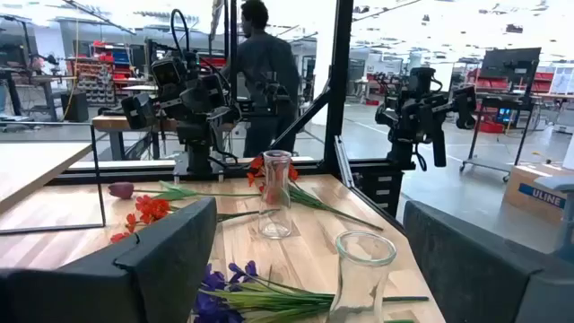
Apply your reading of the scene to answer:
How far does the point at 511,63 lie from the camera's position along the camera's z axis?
3.271 metres

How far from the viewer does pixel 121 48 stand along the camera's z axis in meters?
4.170

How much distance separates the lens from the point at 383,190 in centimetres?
88.8

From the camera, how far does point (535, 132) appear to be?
4.779m

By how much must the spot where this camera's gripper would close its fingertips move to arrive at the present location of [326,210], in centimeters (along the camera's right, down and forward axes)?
(6.9, 7.8, 49.6)

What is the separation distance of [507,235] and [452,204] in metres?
0.586

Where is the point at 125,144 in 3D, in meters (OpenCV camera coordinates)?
(-0.985, -0.120, 1.735)

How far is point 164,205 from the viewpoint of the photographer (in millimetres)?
495

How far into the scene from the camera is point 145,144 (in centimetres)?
214.3

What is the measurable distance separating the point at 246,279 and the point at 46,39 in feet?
17.152

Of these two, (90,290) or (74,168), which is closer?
(90,290)

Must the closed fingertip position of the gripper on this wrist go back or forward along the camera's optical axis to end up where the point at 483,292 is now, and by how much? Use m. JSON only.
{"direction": "back", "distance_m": 0.040}

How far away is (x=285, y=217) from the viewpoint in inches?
19.99

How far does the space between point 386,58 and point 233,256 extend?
480.0 cm

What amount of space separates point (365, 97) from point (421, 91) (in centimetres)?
418.4

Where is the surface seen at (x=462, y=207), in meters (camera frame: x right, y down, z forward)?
(1.636, 0.413, 2.720)

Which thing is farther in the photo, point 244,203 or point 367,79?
point 367,79

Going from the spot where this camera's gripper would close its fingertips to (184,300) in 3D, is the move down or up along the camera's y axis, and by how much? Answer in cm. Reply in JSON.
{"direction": "down", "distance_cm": 1.9}

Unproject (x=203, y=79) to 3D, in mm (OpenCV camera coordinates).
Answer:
(-162, -160, 548)

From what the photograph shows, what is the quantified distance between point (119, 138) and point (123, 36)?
3353mm

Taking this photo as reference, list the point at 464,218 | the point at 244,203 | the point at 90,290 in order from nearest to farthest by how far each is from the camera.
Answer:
the point at 90,290
the point at 244,203
the point at 464,218

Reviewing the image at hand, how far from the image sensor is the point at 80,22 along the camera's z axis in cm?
400.2

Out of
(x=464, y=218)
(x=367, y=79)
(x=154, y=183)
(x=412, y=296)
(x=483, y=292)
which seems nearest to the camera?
(x=483, y=292)

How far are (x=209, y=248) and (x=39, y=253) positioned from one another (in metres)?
0.482

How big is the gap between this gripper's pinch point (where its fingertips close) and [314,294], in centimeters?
28.2

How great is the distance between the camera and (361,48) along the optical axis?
4623mm

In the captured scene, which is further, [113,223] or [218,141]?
[218,141]
